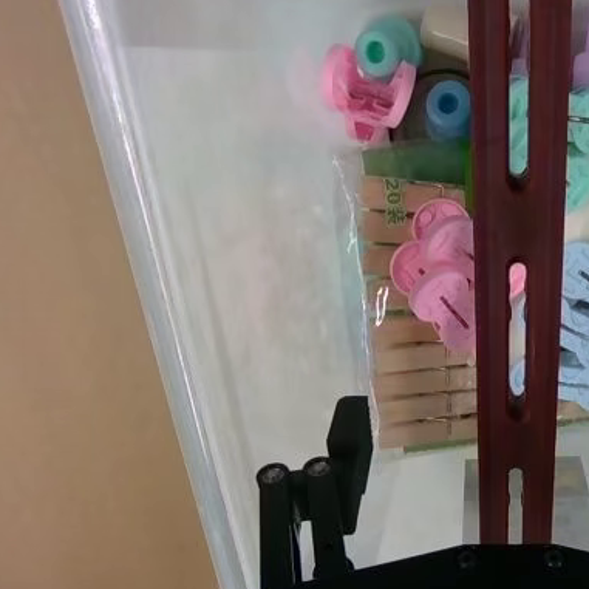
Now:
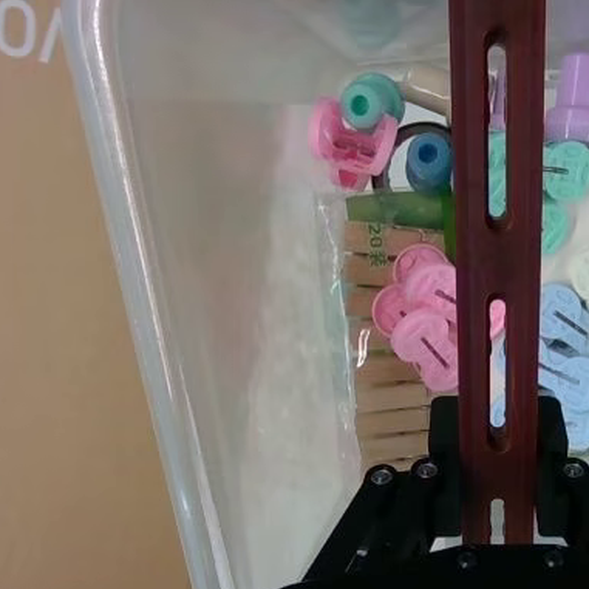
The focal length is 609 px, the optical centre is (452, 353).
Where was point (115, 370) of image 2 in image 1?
[32, 311]
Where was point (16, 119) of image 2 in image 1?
out of view
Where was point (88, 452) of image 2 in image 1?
[47, 406]
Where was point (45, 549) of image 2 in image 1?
[53, 509]
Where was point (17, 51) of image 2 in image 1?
out of view
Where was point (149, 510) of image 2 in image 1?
[134, 457]
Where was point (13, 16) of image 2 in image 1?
out of view
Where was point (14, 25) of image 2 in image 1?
out of view
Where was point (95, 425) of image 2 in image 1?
[40, 377]
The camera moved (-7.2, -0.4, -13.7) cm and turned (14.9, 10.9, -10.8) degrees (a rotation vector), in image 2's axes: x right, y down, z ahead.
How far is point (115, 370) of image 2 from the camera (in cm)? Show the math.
In image 1: (32, 311)
Lens distortion: too large to triangulate
Depth by eye ≈ 45.8 cm
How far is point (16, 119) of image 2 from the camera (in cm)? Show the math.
In image 1: out of view, so can't triangulate
Depth by eye ≈ 42.3 cm
